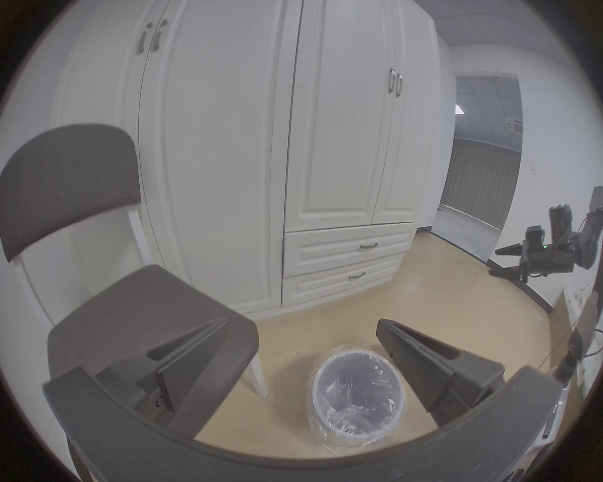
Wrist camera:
Tell me how far into the scene pixel <265, 223> sits, measured from the camera. In centimeters, please. No need to be exact. Say it as you would aloud. -> Forty-nine centimetres.
Tell me the distance from the camera to pixel <290, 381>. In centimeters, please. No need to be exact. Say it as you would aloud. -> Forty-seven centimetres.
What's the z-distance of pixel <360, 336> from the camera in centimeters? No need to be exact. Say it as you would aloud. -> Sixty-six centimetres.
Distance of pixel <278, 206> from the lens in centimeters? No need to be exact. Say it as you would aloud. -> Forty-eight centimetres.
Roughly how far is pixel <290, 381> from pixel <360, 336> in the actual scene in centimeters? No need to be exact. Say it as you would aloud. -> Thirty-seven centimetres.
Which is closer to where the photo was taken from, pixel <366, 241> or pixel <377, 120>? -> Pixel <377, 120>.
How far is pixel <172, 334> from me, looking through this camera in centimeters? No need to be exact. Say it as you would aloud. -> Nineteen centimetres.
